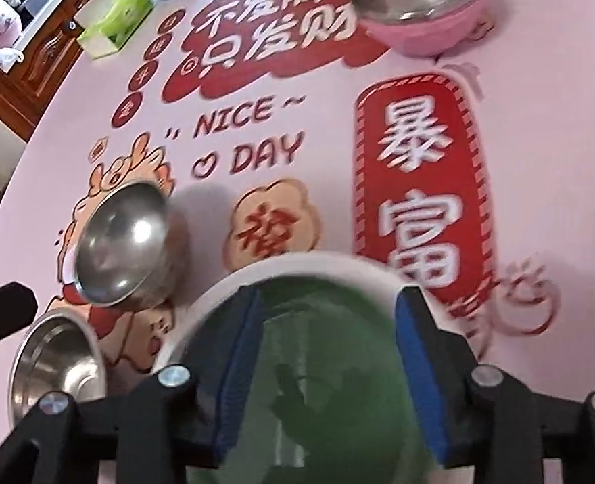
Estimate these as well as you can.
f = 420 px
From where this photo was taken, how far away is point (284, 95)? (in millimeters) Around 382mm
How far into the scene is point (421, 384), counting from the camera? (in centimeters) Around 8.4cm
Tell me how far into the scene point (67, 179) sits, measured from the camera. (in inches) Around 19.8in
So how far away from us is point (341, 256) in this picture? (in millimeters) Around 262mm
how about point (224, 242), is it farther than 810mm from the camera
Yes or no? No
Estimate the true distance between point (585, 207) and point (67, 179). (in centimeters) Around 58.1cm
